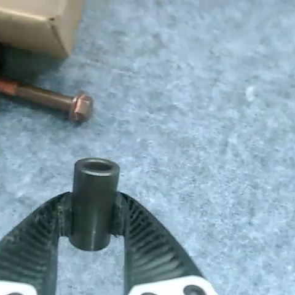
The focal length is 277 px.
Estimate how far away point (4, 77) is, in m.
0.173
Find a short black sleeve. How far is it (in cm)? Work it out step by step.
Pixel: (95, 184)
Edges: (71, 202), (113, 206)
Apparent size = sqrt((113 - 71)^2 + (206 - 202)^2) = 42 px
True size ≈ 1.7 cm
Distance from the camera = focal length * true size / apparent size = 277 * 1.7 / 42 = 11.2 cm
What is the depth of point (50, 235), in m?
0.097
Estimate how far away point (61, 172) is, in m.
0.177
